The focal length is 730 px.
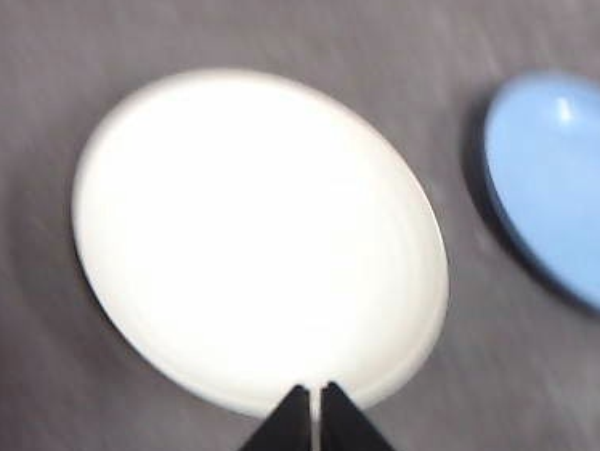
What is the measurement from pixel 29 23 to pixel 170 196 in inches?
5.12

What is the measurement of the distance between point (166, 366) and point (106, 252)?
2.52 inches

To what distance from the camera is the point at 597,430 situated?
0.425 metres

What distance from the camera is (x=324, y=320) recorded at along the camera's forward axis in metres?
0.388

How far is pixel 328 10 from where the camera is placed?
1.710 ft

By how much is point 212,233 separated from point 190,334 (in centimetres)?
6.3

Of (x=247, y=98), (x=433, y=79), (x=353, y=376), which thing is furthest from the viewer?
(x=433, y=79)

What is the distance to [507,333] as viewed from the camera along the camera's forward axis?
1.434 feet

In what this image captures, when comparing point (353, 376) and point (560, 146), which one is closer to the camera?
point (353, 376)

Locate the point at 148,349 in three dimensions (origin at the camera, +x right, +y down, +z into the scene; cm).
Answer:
(-6.7, 5.5, 32.4)

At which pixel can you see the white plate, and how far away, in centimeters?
(259, 238), 40.1 centimeters

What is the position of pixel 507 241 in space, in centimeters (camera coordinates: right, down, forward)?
(13.7, 1.1, 47.6)

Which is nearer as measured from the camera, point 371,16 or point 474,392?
point 474,392

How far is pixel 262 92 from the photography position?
43.2 centimetres

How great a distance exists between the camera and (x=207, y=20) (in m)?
0.471

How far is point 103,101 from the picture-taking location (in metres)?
0.409

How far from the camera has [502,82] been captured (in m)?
0.561

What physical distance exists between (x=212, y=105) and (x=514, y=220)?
0.200 metres
